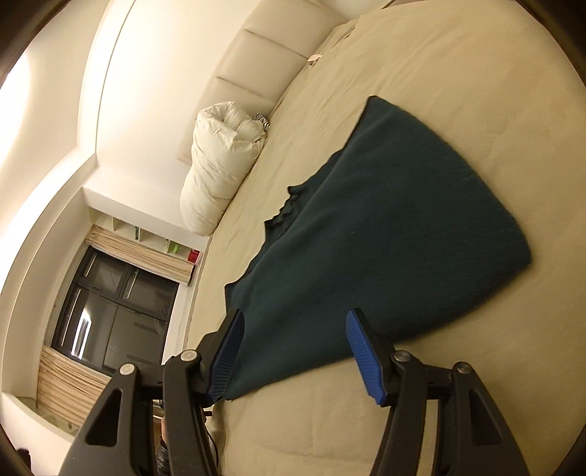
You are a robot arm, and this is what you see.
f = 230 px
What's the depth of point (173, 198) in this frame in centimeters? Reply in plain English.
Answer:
The z-distance from the camera to point (173, 198) is 219 cm.
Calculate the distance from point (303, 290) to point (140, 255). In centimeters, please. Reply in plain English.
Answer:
The straight-line distance between point (303, 290) and point (140, 255) is 278 cm.
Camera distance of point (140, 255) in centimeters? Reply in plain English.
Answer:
Point (140, 255) sits 230 cm from the camera.
